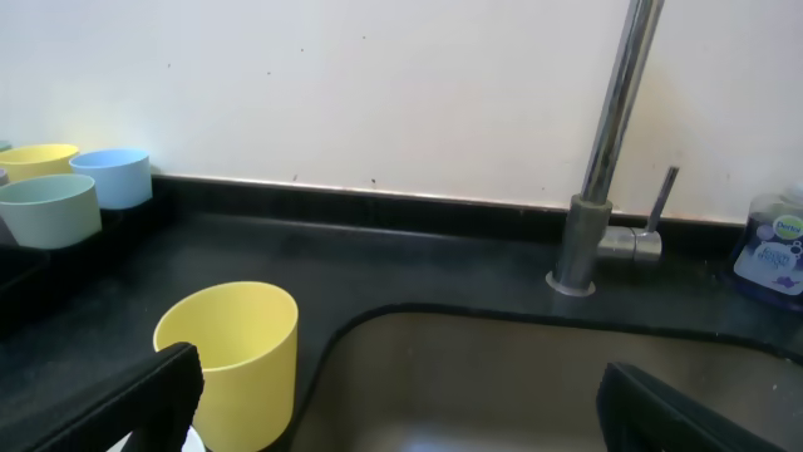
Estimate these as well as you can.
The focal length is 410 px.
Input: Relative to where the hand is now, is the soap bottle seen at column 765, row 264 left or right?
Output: Right.
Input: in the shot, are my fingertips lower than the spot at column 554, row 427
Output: No.
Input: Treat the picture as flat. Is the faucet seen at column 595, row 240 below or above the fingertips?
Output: Above.
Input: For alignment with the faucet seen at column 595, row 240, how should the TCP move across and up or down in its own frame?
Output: 172 millimeters right, then 107 millimeters down.
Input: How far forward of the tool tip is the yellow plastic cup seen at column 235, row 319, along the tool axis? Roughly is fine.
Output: 130 millimeters.
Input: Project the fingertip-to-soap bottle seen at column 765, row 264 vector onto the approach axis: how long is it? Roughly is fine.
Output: 259 millimeters.
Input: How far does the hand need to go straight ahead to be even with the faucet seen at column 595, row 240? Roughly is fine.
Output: 255 millimeters.
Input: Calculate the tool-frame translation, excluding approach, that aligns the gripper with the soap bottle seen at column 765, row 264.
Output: 339 millimeters right, then 133 millimeters down.
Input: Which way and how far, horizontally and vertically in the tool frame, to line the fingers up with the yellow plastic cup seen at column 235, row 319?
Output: 107 millimeters left, then 96 millimeters down.
